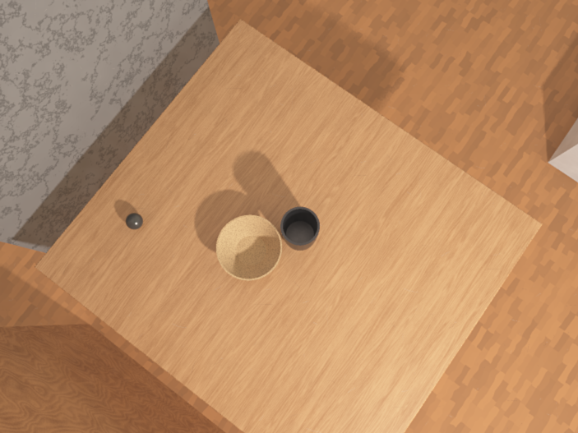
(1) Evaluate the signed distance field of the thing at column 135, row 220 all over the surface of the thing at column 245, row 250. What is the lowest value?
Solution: ~190 millimetres
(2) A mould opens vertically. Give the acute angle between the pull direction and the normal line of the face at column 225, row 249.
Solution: ~56°
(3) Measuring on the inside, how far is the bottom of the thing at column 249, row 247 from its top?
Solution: ~54 millimetres
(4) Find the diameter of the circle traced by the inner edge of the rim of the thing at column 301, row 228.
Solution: ~74 millimetres
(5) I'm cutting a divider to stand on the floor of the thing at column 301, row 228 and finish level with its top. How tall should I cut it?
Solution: ~119 millimetres
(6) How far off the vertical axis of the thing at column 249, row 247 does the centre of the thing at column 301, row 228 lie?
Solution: ~119 millimetres
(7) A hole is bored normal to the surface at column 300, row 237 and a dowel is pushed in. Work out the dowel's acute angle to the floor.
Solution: ~90°
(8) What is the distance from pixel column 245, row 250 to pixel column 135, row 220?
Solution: ~260 millimetres
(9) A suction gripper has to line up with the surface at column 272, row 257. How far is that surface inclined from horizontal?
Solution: ~57°
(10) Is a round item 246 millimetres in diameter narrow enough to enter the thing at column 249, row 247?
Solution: no
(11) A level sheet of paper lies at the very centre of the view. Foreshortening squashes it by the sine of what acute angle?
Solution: ~79°
